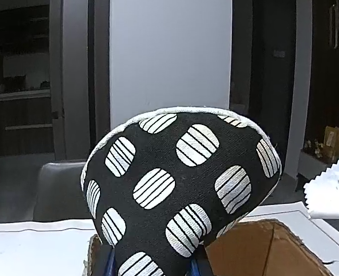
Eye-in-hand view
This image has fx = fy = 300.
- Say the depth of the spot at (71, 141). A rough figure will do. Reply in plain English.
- The depth at the spot at (71, 141) is 5 feet.
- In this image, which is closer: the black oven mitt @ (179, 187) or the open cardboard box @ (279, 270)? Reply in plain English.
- Of the black oven mitt @ (179, 187) and the open cardboard box @ (279, 270), nearest the camera position is the black oven mitt.
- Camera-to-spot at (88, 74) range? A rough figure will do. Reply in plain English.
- From the viewpoint of this photo, the spot at (88, 74) is 5 feet away.
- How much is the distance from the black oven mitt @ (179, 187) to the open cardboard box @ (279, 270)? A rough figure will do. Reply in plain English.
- The direct distance between the black oven mitt @ (179, 187) and the open cardboard box @ (279, 270) works out to 1 foot.
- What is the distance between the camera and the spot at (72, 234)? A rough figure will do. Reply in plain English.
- The depth at the spot at (72, 234) is 2 feet.
